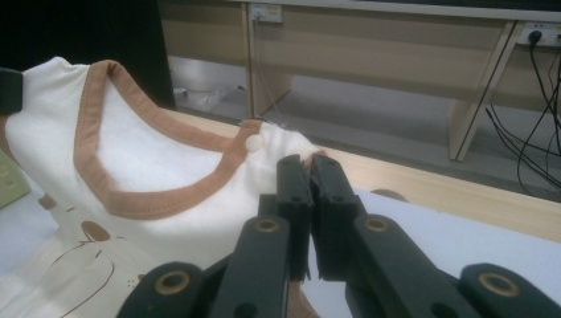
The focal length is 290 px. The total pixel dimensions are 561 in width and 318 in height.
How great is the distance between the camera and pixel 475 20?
1.15 meters

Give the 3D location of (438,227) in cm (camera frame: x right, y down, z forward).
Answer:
(15.2, 6.4, 27.4)

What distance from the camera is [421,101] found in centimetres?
210.5

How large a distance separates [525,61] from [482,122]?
73.4 cm

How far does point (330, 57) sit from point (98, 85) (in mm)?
1460

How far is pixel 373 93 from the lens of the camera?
2.23 meters

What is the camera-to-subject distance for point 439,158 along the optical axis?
1504 millimetres

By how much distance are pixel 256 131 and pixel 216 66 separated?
9.214 ft

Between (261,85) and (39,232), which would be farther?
(261,85)

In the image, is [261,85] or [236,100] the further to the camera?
[236,100]

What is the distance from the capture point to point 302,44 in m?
1.51

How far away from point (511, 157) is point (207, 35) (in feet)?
6.02

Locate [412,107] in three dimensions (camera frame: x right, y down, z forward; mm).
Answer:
(929, -367, 2009)

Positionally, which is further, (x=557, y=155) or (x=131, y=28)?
(x=557, y=155)

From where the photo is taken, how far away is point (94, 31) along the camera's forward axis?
103.2 centimetres

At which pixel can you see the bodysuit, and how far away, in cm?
[151,172], 13.4 cm

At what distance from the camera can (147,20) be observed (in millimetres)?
1169

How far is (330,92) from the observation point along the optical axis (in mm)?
2236
